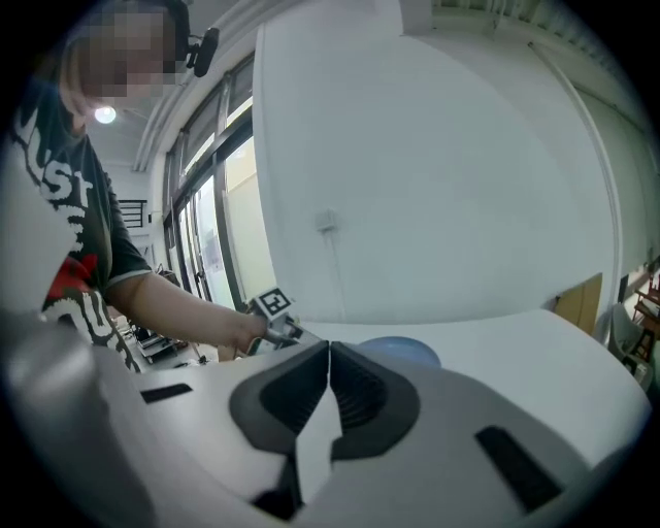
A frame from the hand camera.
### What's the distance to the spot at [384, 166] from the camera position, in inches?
22.9

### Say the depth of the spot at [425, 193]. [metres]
0.537

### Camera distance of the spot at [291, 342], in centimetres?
28.2

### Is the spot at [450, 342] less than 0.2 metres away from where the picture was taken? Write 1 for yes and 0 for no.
0

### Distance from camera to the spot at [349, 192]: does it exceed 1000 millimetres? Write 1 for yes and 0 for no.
0

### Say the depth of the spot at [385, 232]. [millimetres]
625

